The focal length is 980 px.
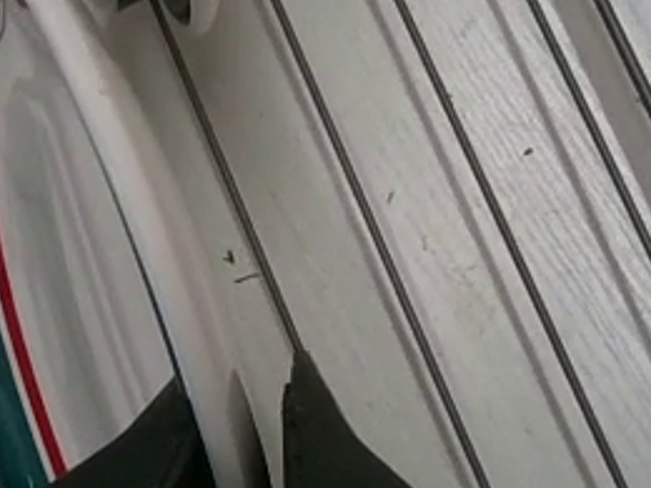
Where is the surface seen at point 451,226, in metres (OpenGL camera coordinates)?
(0.035, 0.005, -0.275)

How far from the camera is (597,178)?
0.890 feet

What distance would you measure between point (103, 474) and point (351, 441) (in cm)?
2.7

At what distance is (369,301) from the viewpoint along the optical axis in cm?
27.6

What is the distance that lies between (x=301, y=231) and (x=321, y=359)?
3.7 centimetres

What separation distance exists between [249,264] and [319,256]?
20 millimetres

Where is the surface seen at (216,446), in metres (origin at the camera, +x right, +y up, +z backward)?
(-0.013, -0.024, -0.114)

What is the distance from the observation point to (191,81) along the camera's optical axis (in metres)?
0.29

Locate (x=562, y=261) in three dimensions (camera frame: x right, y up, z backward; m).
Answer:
(0.064, -0.005, -0.270)

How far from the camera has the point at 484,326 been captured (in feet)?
0.89

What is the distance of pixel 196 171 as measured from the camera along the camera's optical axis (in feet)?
0.94

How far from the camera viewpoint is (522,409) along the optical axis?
0.27m

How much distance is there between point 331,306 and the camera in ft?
0.91

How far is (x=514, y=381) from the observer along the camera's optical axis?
26.8 centimetres

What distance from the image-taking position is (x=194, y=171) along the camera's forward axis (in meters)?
0.29

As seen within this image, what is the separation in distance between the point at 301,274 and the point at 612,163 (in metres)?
0.09

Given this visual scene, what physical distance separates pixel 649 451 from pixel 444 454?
54 mm

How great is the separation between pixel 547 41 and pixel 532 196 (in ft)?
0.14
